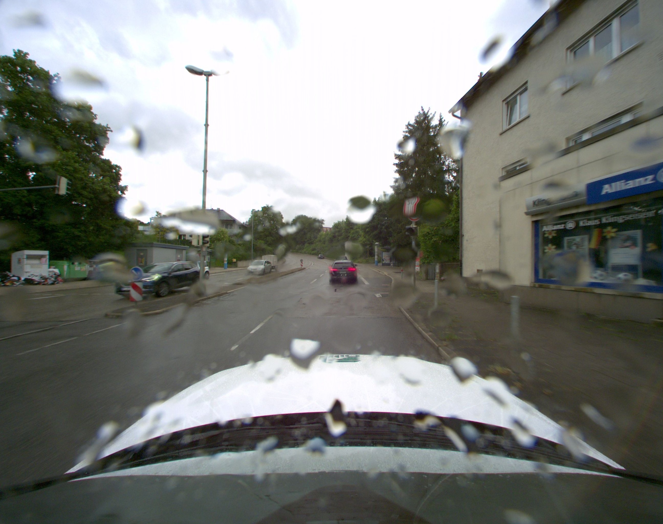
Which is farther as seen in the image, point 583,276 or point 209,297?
point 209,297

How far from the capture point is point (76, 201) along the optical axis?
63.7 ft

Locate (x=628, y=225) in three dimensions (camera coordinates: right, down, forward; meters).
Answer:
(5.79, -0.69, 4.92)

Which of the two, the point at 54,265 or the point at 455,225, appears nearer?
the point at 455,225

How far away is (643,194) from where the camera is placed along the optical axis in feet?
14.9

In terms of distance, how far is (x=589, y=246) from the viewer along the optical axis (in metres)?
5.71

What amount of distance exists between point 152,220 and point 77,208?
38050 millimetres

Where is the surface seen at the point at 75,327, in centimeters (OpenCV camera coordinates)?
(-710, 179, 677)

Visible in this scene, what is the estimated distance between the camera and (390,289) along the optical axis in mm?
13035

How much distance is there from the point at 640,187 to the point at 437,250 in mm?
11720

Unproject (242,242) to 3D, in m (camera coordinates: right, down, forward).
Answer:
(-17.79, -3.27, 47.09)

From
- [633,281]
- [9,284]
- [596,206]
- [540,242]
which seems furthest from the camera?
[9,284]

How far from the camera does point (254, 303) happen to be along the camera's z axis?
30.4ft

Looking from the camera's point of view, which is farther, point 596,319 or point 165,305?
point 165,305

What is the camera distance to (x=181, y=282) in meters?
8.31

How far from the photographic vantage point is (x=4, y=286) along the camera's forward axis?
15247 mm

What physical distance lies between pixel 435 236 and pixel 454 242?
1301 mm

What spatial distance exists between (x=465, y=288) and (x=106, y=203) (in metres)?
29.2

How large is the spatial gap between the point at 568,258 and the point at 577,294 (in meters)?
1.08

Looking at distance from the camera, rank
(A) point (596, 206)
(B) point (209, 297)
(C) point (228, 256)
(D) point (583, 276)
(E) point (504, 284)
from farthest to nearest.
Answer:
(C) point (228, 256) > (B) point (209, 297) > (E) point (504, 284) > (D) point (583, 276) > (A) point (596, 206)

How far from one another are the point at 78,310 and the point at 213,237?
36.1 metres

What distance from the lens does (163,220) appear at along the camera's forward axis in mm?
50482

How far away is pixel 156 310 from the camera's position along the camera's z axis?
7919 millimetres
